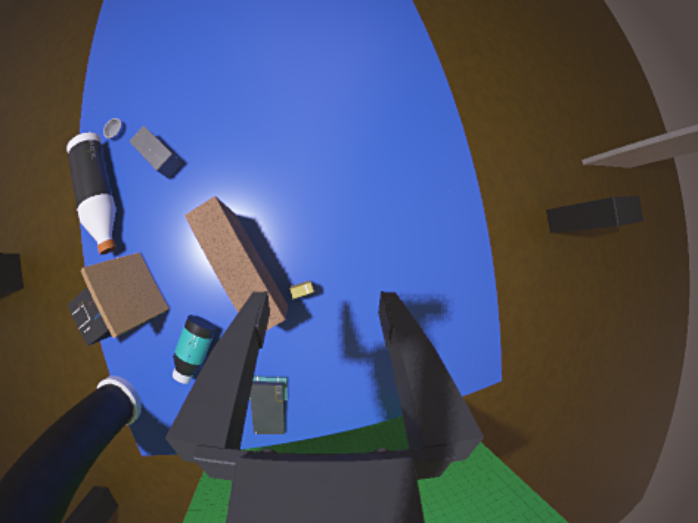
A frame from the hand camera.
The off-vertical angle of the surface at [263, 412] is 82°.
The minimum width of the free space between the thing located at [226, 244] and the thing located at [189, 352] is 6.6 cm.
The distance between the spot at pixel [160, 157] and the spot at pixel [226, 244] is 20.0 cm.
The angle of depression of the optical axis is 80°.
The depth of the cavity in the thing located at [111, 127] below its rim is 1.3 cm.
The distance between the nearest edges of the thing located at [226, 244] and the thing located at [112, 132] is 25.2 cm.
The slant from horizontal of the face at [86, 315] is 0°.
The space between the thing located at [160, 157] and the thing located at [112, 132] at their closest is 5.9 cm.
